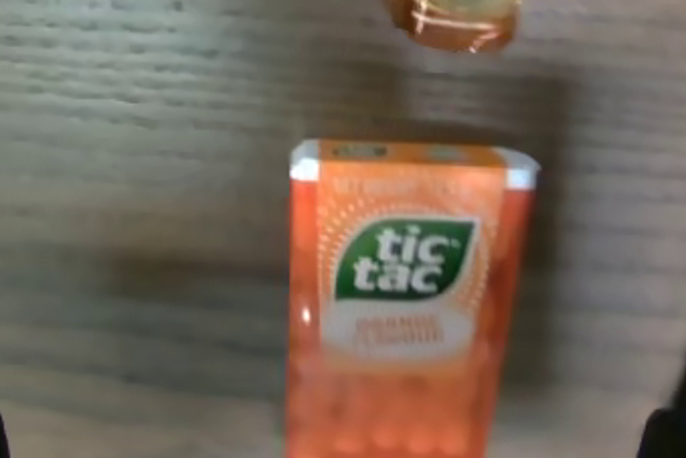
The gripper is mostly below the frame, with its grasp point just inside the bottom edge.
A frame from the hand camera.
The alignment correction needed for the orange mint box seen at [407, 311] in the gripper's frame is 1.4 cm right and 1.4 cm up.
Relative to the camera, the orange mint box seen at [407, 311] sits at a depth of 10.4 cm.
